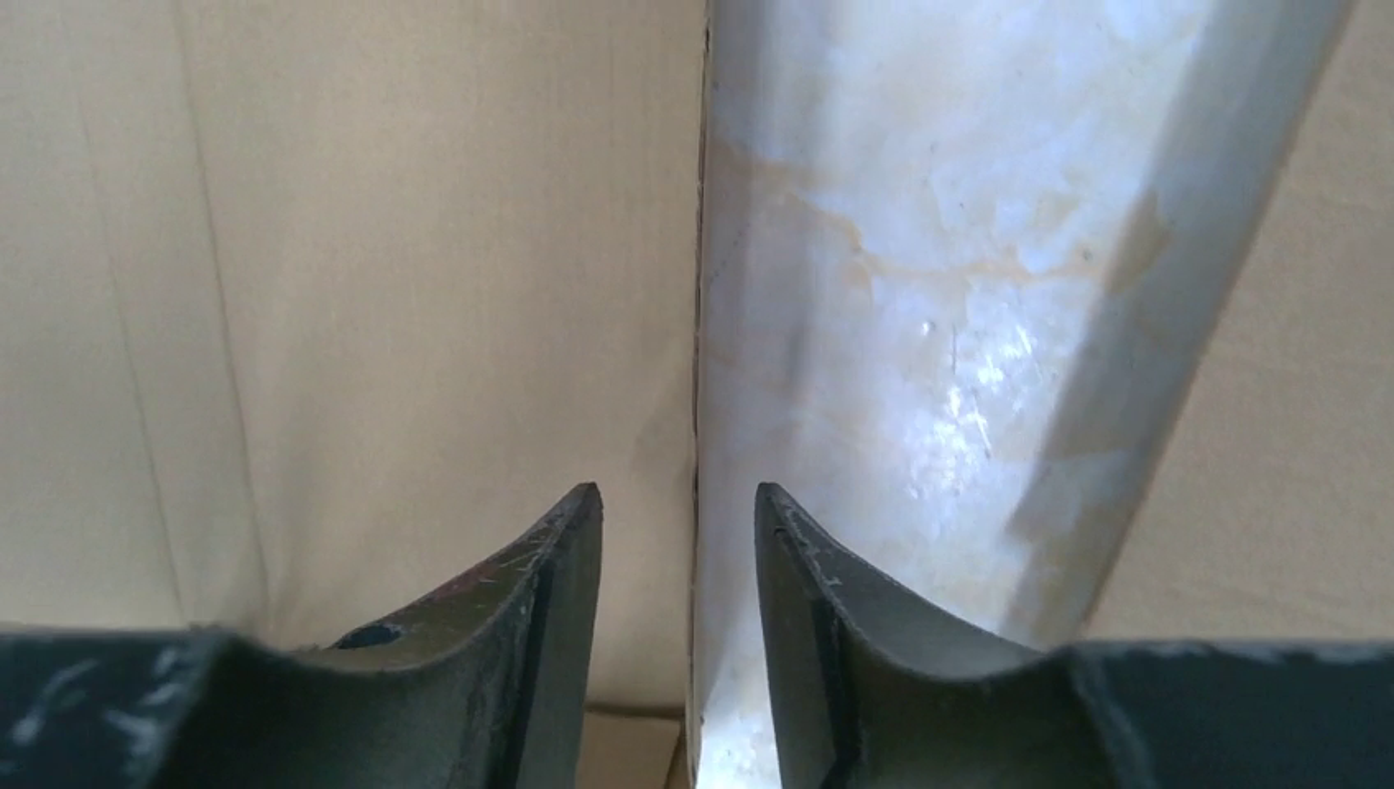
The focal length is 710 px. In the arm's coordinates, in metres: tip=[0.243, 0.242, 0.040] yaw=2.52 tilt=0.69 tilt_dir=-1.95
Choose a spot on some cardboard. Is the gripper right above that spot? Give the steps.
Cardboard: at (1256, 554)
Spot straight below the gripper: (700, 462)
Offset right in the picture ~ 0.104 m
Offset up in the picture ~ 0.001 m
Picture right, in the arm's axes = (cos(yaw), sin(yaw)) = (cos(2.52), sin(2.52)) = (-0.813, 0.582)
Picture up, in the arm's axes = (-sin(yaw), cos(yaw)) = (-0.582, -0.813)
Move = offset right * picture right + offset up * picture up = 0.104 * (-0.813, 0.582) + 0.001 * (-0.582, -0.813) = (-0.085, 0.060) m
Target = tip + move = (0.243, 0.242) + (-0.085, 0.060) = (0.158, 0.302) m
Distance to move = sqrt((-0.085)**2 + 0.060**2) = 0.104 m
Lined up (within 0.02 m)? 0.104 >= 0.02, so no
